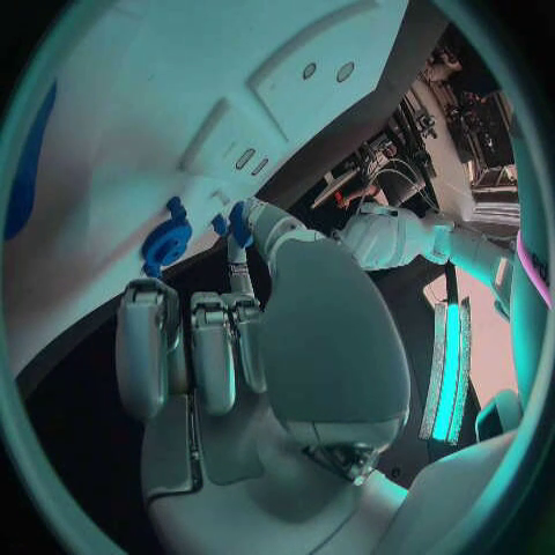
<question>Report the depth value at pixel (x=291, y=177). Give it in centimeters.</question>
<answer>about 31.2cm</answer>
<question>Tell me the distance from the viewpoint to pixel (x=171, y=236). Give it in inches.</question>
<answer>about 5.5in</answer>
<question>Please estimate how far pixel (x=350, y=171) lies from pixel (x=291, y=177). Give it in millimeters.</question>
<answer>about 1309mm</answer>
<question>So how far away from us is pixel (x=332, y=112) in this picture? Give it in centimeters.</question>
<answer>about 15.2cm</answer>
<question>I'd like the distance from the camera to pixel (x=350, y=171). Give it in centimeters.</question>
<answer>about 123.1cm</answer>
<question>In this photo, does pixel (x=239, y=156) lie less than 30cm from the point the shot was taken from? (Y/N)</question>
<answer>Y</answer>
